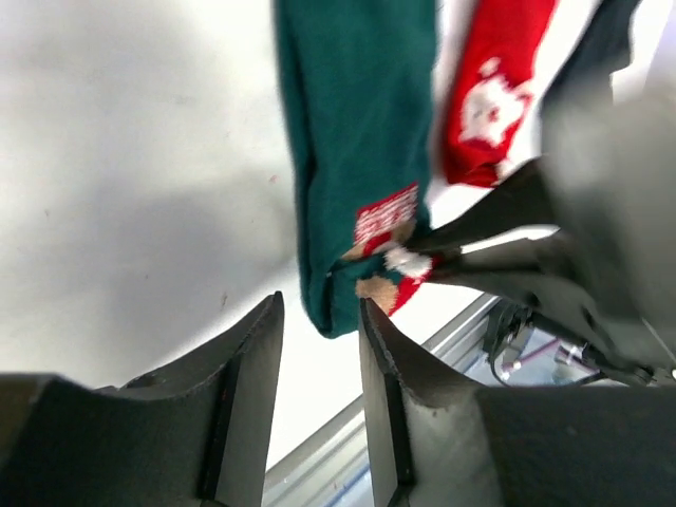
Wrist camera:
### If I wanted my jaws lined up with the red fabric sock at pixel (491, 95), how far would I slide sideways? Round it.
Right: 9 centimetres

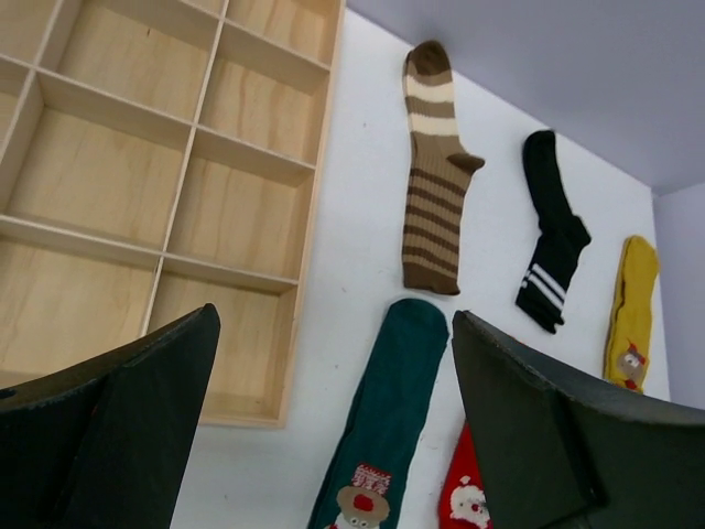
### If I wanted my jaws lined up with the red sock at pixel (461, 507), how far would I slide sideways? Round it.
Right: 12 centimetres

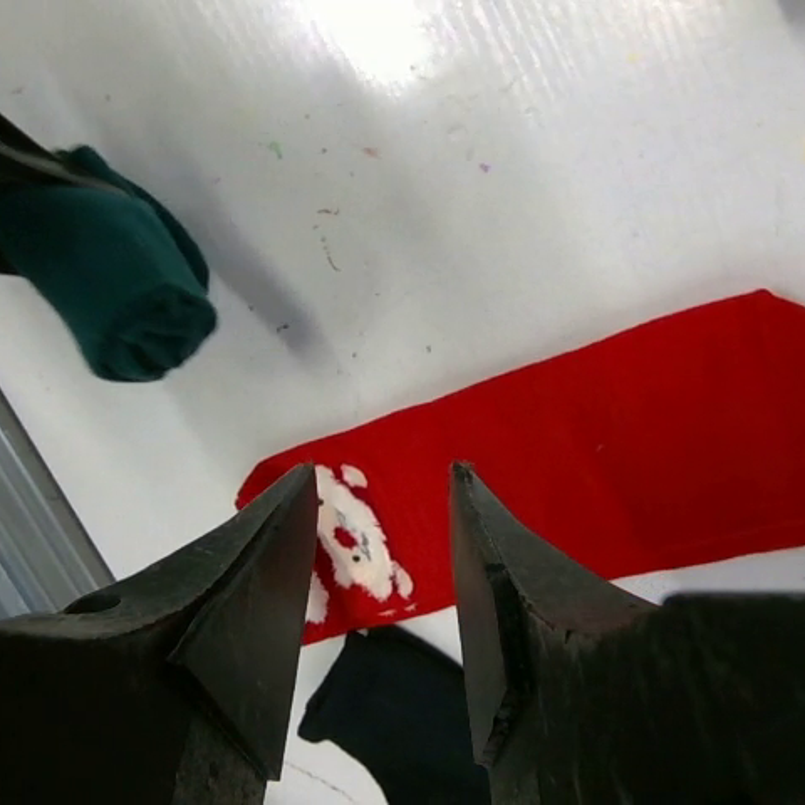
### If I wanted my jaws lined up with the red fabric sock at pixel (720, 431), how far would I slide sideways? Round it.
Right: 11 centimetres

